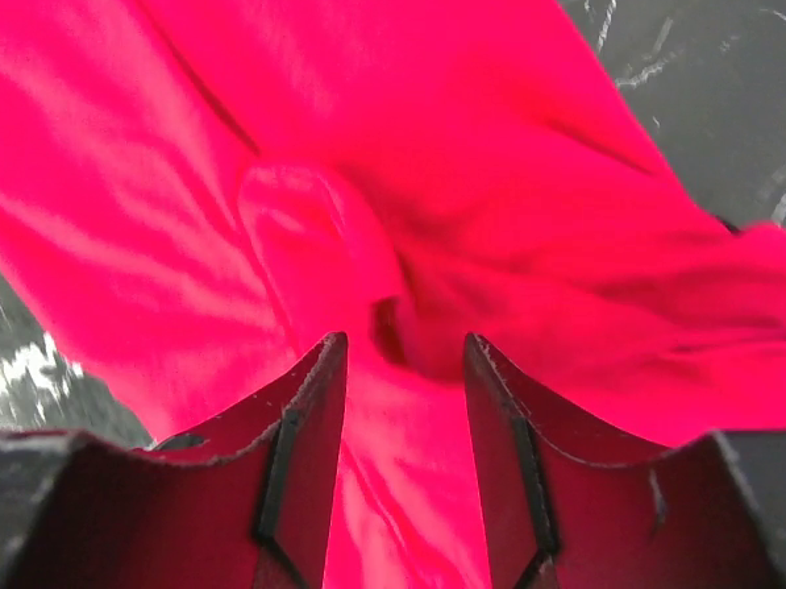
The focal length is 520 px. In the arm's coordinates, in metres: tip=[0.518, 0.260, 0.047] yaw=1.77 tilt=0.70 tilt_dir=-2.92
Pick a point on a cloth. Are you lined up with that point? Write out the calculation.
Cloth: pixel (250, 157)
Spot straight below the gripper: (405, 329)
Error right in the picture ≈ -0.049 m
Error up in the picture ≈ 0.055 m
Picture right, in the arm's axes = (cos(yaw), sin(yaw)) = (cos(1.77), sin(1.77)) = (-0.198, 0.980)
Picture up, in the arm's axes = (-sin(yaw), cos(yaw)) = (-0.980, -0.198)
Move = error right × picture right + error up × picture up = -0.049 × (-0.198, 0.980) + 0.055 × (-0.980, -0.198) = (-0.044, -0.059) m
New position = tip + move = (0.518, 0.260) + (-0.044, -0.059) = (0.474, 0.201) m
Length of the move = √((-0.044)² + (-0.059)²) = 0.074 m
Lined up (within 0.02 m)? 0.074 ≥ 0.02, so no
